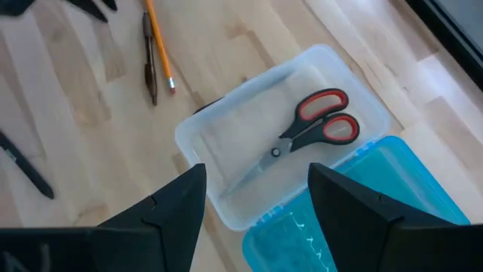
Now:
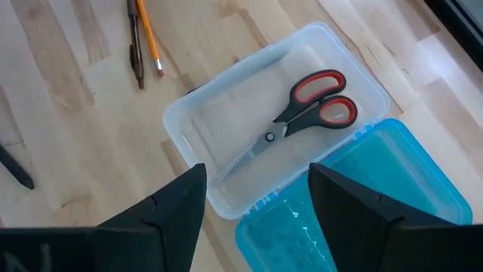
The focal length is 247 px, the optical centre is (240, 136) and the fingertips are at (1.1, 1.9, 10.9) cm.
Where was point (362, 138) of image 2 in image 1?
[364, 154]
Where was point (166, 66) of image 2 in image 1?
[178, 84]
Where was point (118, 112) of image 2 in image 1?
[133, 127]
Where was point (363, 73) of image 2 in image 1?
[365, 92]
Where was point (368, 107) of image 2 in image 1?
[370, 124]
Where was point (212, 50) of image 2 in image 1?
[221, 69]
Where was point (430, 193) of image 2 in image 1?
[430, 207]
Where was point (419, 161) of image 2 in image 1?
[420, 177]
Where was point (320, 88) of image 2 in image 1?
[324, 106]
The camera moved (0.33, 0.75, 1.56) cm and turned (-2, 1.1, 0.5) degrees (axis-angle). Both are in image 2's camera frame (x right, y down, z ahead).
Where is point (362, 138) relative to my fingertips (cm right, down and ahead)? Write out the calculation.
Same point in image 1: (364, 154)
Lens distortion: small
With the camera's turn undone = (364, 154) rotated by (2, -1.1, -0.5) degrees = (358, 144)
Parallax in y = 144 - 138 = 6 px, too small to triangulate
Estimated depth ~ 27.2 cm
Right of the camera = (x - centre x) * depth / focal length = (362 - 240) * 27.2 / 247 = 13.4 cm
Down from the camera = (y - centre y) * depth / focal length = (138 - 136) * 27.2 / 247 = 0.2 cm
Offset = (right, down, depth) - fingertips = (13.4, 0.2, 27.2) - (1.1, 1.9, 10.9) = (12.3, -1.7, 16.3) cm
Between the fingers? no
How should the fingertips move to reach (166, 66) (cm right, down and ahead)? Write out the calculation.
Same point in image 1: (178, 84)
Lens distortion: small
With the camera's turn undone = (178, 84) rotated by (2, -1.1, -0.5) degrees = (172, 75)
Parallax in y = 75 - 66 = 9 px, too small to triangulate
Estimated depth ~ 29.8 cm
Right of the camera = (x - centre x) * depth / focal length = (166 - 240) * 29.8 / 247 = -8.9 cm
Down from the camera = (y - centre y) * depth / focal length = (66 - 136) * 29.8 / 247 = -8.4 cm
Offset = (right, down, depth) - fingertips = (-8.9, -8.4, 29.8) - (1.1, 1.9, 10.9) = (-10.0, -10.3, 18.9) cm
Between the fingers? no
